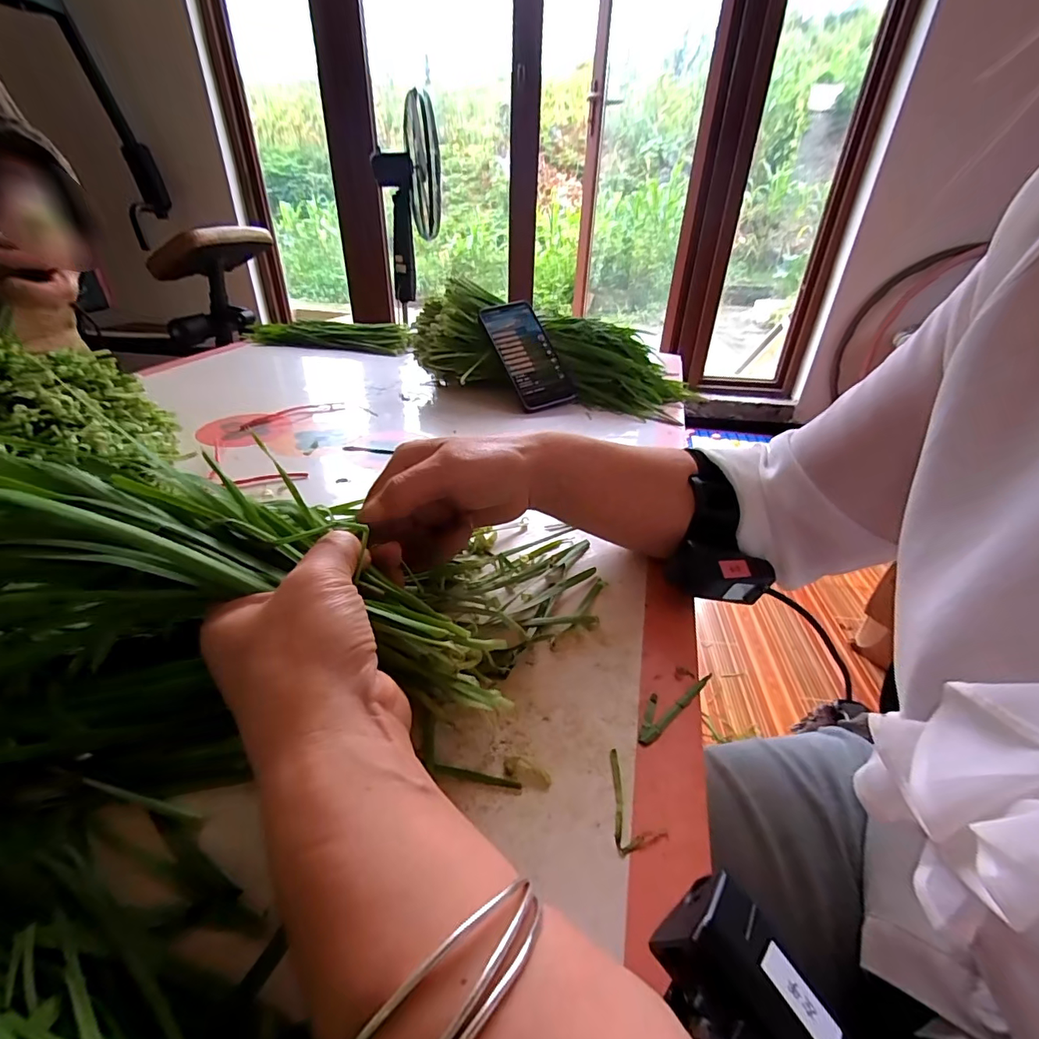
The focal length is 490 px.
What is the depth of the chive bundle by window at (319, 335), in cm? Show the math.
Edges: (249, 333), (410, 340)
Real size across the line of sight ≈ 29.0 cm
Apparent size = √((410 - 249)² + (340 - 333)²) = 161 px
Distance = focal length × real size / apparent size = 490 × 29.0 / 161 = 88.3 cm
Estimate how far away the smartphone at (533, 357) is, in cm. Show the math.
Edges: (503, 304), (553, 408)
Real size across the line of sight ≈ 15.2 cm
Apparent size = √((553 - 503)² + (408 - 304)²) = 115 px
Distance = focal length × real size / apparent size = 490 × 15.2 / 115 = 64.8 cm
